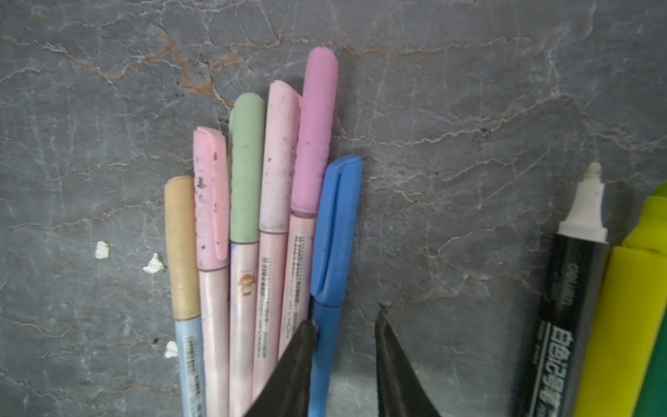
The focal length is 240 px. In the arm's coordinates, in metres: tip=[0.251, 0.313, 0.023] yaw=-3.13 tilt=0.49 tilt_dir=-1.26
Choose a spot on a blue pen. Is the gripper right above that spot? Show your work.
Blue pen: pixel (327, 361)
Going straight down, the gripper lands at: (340, 331)
Gap right in the picture: about -0.005 m
Gap up in the picture: about -0.012 m
Picture right, in the arm's axes = (cos(yaw), sin(yaw)) = (cos(-3.13), sin(-3.13)) = (-1.000, -0.012)
Picture up, in the arm's axes = (-sin(yaw), cos(yaw)) = (0.012, -1.000)
Move = gap right * picture right + gap up * picture up = -0.005 * (-1.000, -0.012) + (-0.012) * (0.012, -1.000) = (0.005, 0.012) m
Target = tip + move = (0.251, 0.313) + (0.005, 0.012) = (0.256, 0.325) m
Distance to move = sqrt(0.005^2 + 0.012^2) = 0.013 m
Lined up (within 0.02 m)? 0.013 < 0.02, so yes
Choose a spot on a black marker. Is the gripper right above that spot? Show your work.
Black marker: pixel (566, 324)
Going straight down, the gripper lands at: (340, 331)
Gap right in the picture: about 0.082 m
Gap up in the picture: about 0.008 m
Picture right, in the arm's axes = (cos(yaw), sin(yaw)) = (cos(-3.13), sin(-3.13)) = (-1.000, -0.012)
Picture up, in the arm's axes = (-sin(yaw), cos(yaw)) = (0.012, -1.000)
Move = gap right * picture right + gap up * picture up = 0.082 * (-1.000, -0.012) + 0.008 * (0.012, -1.000) = (-0.082, -0.009) m
Target = tip + move = (0.251, 0.313) + (-0.082, -0.009) = (0.169, 0.304) m
Distance to move = sqrt((-0.082)^2 + (-0.009)^2) = 0.082 m
Lined up (within 0.02 m)? 0.082 >= 0.02, so no
